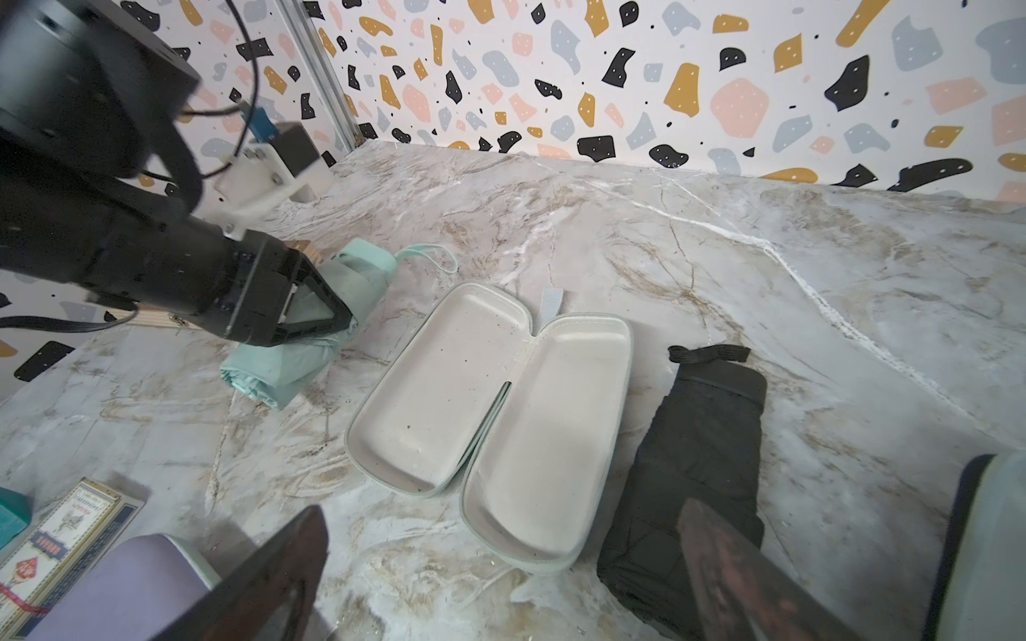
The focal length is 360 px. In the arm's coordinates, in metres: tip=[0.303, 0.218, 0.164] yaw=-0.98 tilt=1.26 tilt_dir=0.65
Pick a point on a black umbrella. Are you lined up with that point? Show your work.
Black umbrella: pixel (699, 454)
Spot straight below the gripper: (556, 618)
Offset right in the image ≈ 0.091 m
Offset up in the image ≈ 0.063 m
Image right, in the arm's axes = (cos(yaw), sin(yaw)) = (cos(-0.98), sin(-0.98)) = (0.557, -0.830)
Image up, in the arm's axes = (-sin(yaw), cos(yaw)) = (0.830, 0.557)
Move = offset right × image right + offset up × image up = 0.091 × (0.557, -0.830) + 0.063 × (0.830, 0.557) = (0.103, -0.040) m
Target = tip + move = (0.303, 0.218) + (0.103, -0.040) = (0.406, 0.178) m
Length of the move = √(0.103² + (-0.040)²) = 0.110 m
Lined up (within 0.02 m)? 0.110 ≥ 0.02, so no
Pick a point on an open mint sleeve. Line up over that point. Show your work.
Open mint sleeve: pixel (433, 400)
Spot straight below the gripper: (556, 618)
Offset right in the image ≈ -0.088 m
Offset up in the image ≈ 0.133 m
Image right, in the arm's axes = (cos(yaw), sin(yaw)) = (cos(-0.98), sin(-0.98)) = (0.557, -0.830)
Image up, in the arm's axes = (-sin(yaw), cos(yaw)) = (0.830, 0.557)
Move = offset right × image right + offset up × image up = -0.088 × (0.557, -0.830) + 0.133 × (0.830, 0.557) = (0.061, 0.147) m
Target = tip + move = (0.303, 0.218) + (0.061, 0.147) = (0.364, 0.365) m
Length of the move = √(0.061² + 0.147²) = 0.159 m
Lined up to begin with (within 0.02 m)? 0.159 ≥ 0.02, so no
